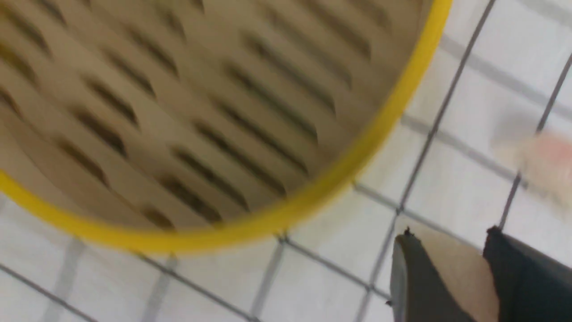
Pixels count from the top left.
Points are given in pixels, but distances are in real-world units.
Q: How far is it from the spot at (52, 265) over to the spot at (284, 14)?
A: The real-world distance between the spot at (52, 265) and the spot at (284, 14) is approximately 17 cm.
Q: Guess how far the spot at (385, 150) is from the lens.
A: The distance from the camera to the spot at (385, 150) comes out to 21 cm.
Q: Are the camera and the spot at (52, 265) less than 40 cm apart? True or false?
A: True.
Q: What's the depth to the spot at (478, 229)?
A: The spot at (478, 229) lies at roughly 20 cm from the camera.
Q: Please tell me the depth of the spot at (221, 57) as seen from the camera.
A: Along the camera's viewing axis, the spot at (221, 57) is 18 cm out.
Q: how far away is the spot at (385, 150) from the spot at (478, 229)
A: Taking depth into account, the spot at (478, 229) and the spot at (385, 150) are 6 cm apart.
